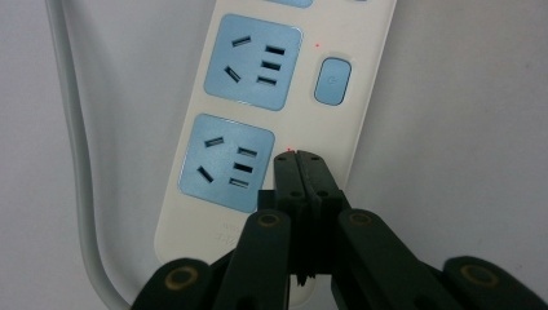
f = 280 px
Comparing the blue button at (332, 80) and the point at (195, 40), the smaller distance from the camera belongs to the blue button at (332, 80).
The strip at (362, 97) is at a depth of 11.2 centimeters.
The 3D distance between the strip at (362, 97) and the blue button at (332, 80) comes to 1.4 centimeters.
